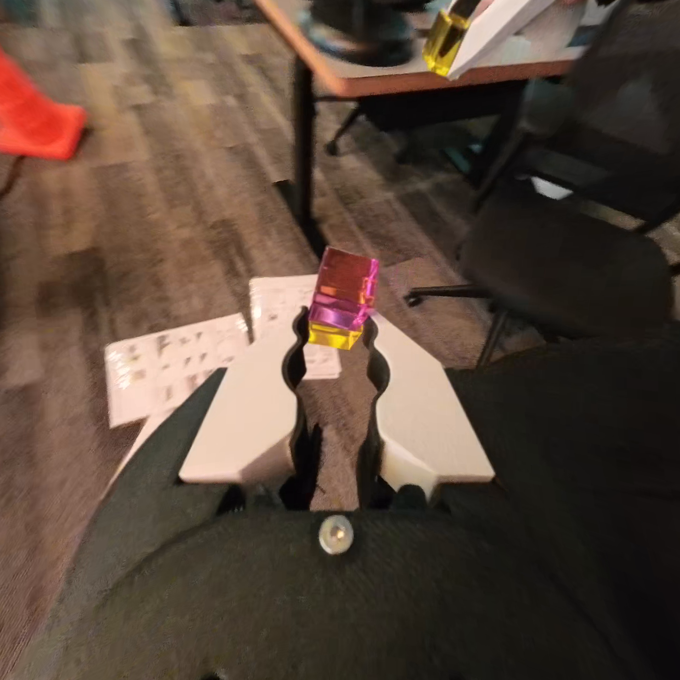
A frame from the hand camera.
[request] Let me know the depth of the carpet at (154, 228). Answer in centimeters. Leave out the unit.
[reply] 119.8
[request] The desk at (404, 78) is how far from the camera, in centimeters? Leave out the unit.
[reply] 58.1
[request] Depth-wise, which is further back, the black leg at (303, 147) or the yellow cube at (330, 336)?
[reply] black leg
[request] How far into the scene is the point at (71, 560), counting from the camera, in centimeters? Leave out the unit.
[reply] 70.6
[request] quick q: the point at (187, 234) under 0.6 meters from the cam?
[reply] no
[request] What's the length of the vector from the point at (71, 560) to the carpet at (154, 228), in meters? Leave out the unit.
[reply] 1.134
